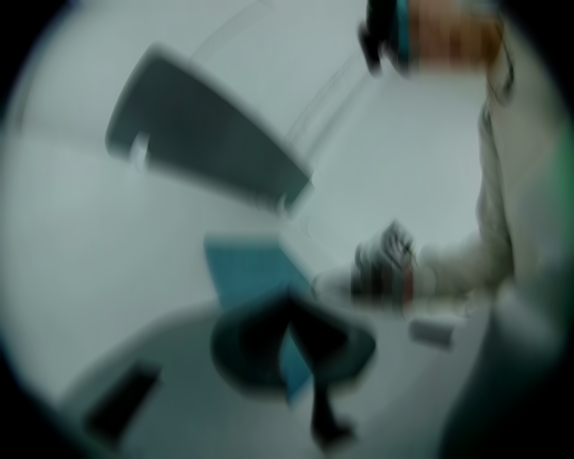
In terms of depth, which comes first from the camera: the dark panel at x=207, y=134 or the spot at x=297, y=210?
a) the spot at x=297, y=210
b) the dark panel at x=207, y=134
b)
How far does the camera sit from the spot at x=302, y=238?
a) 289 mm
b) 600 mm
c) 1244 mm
b)
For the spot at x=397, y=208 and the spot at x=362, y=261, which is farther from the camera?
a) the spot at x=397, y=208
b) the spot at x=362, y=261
a)
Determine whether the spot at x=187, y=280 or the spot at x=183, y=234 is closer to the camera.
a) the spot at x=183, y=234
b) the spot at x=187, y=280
b)
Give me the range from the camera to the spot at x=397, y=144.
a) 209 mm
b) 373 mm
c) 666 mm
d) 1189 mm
c)
